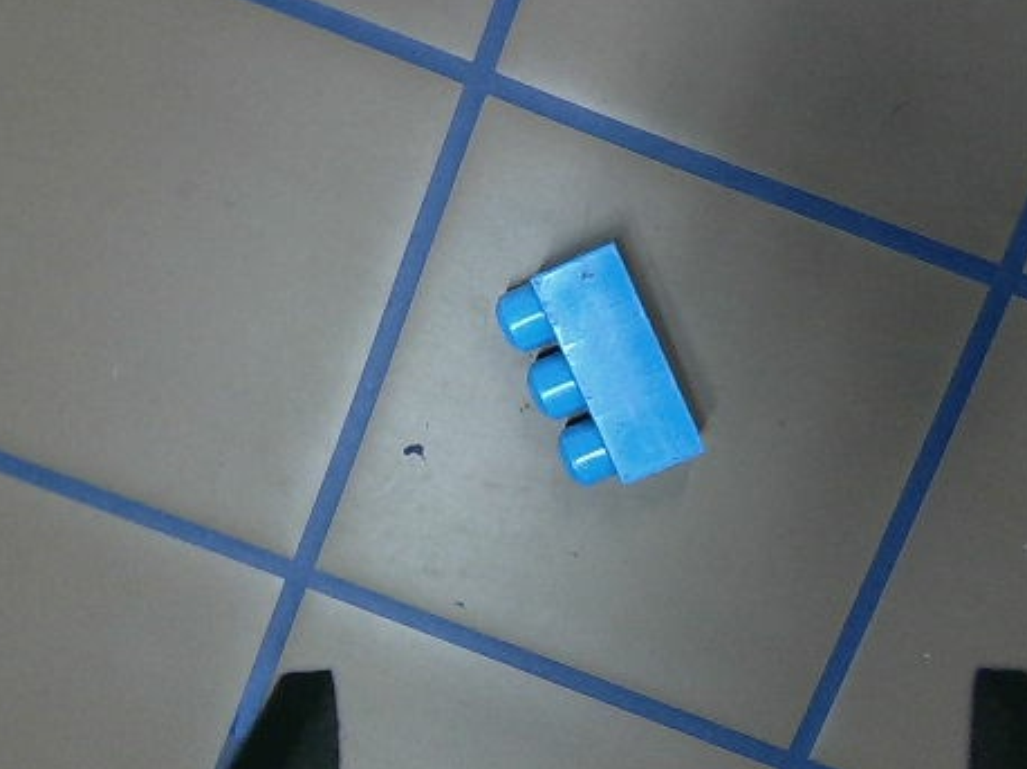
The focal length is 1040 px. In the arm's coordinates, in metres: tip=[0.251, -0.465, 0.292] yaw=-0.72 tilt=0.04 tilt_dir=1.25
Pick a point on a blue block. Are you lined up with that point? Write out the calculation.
Blue block: at (606, 377)
Where the gripper would land: (626, 405)
Gap right in the image ≈ -0.008 m
Gap up in the image ≈ 0.012 m
Image right, in the arm's axes = (cos(yaw), sin(yaw)) = (cos(-0.72), sin(-0.72)) = (0.752, -0.659)
Image up, in the arm's axes = (-sin(yaw), cos(yaw)) = (0.659, 0.752)
Move = gap right × image right + gap up × image up = -0.008 × (0.752, -0.659) + 0.012 × (0.659, 0.752) = (0.002, 0.014) m
Target = tip + move = (0.251, -0.465) + (0.002, 0.014) = (0.253, -0.451) m
Distance to move = √(0.002² + 0.014²) = 0.014 m
Lined up (within 0.02 m)? 0.014 < 0.02, so yes
